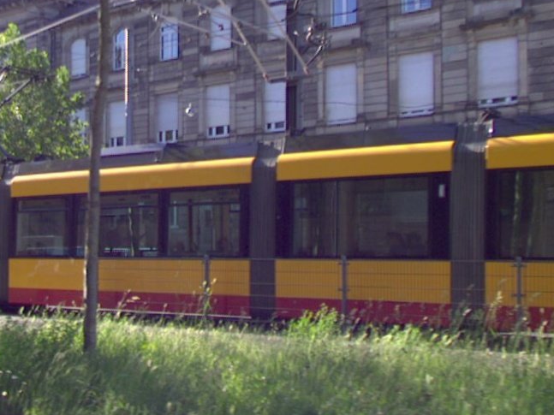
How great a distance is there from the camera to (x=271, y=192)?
14906 millimetres

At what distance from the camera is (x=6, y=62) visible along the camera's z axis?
4063 cm

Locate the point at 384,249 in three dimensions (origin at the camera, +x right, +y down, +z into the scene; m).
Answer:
(1.61, 0.64, 13.82)

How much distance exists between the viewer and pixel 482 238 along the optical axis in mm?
13206

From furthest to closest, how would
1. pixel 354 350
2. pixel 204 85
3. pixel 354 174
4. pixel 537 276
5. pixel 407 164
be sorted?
pixel 204 85
pixel 354 174
pixel 407 164
pixel 537 276
pixel 354 350

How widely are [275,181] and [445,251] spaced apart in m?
4.91

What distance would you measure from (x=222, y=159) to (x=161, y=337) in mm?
7136

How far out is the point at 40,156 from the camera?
58.2 ft

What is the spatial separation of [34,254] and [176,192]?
11.1 ft

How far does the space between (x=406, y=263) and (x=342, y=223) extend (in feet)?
10.7

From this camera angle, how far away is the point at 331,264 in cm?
1417

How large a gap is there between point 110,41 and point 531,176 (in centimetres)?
712

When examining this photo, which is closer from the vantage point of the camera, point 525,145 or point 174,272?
point 525,145

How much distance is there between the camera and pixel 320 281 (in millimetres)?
14252

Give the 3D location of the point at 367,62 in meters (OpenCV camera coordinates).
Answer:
(3.91, -6.38, 40.21)

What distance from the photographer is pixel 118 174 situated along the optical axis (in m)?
16.5

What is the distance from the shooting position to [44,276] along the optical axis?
1727cm

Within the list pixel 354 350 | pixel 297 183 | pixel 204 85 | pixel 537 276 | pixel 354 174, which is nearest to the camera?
pixel 354 350

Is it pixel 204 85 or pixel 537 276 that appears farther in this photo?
pixel 204 85

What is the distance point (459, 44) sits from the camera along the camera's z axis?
3803cm

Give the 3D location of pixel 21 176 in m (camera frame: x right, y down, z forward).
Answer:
(-5.51, -0.66, 17.87)

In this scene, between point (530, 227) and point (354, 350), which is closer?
point (354, 350)

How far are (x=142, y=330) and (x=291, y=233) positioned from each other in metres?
6.56
